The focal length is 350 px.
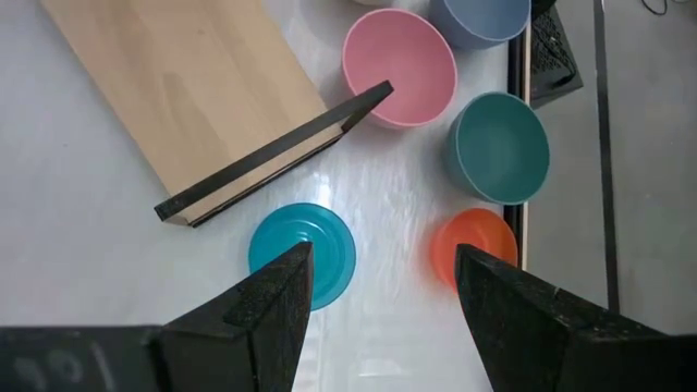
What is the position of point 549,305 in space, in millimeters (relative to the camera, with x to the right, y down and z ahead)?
(38, 20, 66)

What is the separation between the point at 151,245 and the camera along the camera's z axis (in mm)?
390

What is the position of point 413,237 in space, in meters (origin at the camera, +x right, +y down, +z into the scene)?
(0.087, 0.056, 0.492)

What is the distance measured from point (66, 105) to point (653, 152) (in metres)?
2.900

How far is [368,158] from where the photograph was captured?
0.483m

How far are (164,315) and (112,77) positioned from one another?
0.259 metres

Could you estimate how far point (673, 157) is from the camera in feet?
7.401

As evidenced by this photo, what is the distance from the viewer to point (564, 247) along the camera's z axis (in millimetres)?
1897

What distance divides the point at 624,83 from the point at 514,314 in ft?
9.269

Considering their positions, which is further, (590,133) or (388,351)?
(590,133)

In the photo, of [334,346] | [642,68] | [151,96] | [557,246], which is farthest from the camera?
[642,68]

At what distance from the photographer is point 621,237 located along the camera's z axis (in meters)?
2.041

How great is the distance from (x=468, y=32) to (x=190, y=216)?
0.426 meters

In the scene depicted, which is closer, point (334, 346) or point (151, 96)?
point (151, 96)

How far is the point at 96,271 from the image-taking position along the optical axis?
372mm

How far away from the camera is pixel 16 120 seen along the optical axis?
0.362 m

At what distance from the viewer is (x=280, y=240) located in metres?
0.427

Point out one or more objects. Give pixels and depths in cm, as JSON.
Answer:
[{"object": "small cyan bowl", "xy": [329, 250], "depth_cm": 44.2}]
